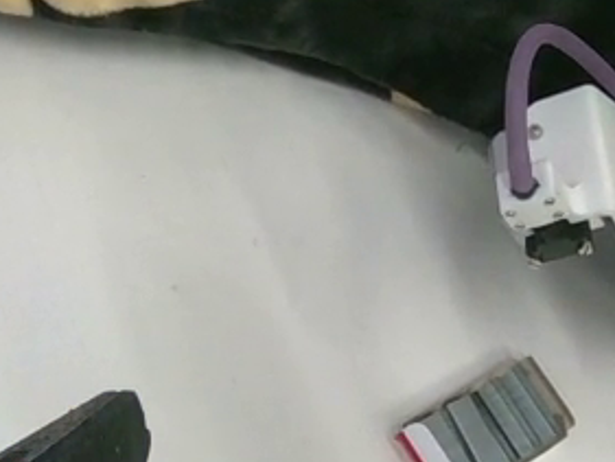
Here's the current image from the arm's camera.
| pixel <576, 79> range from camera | 0.412 m. |
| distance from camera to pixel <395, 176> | 0.469 m. |
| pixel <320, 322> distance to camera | 0.423 m. |
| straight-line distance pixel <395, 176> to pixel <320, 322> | 0.090 m. |
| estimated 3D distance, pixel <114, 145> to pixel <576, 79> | 0.211 m. |
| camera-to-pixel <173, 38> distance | 0.483 m. |
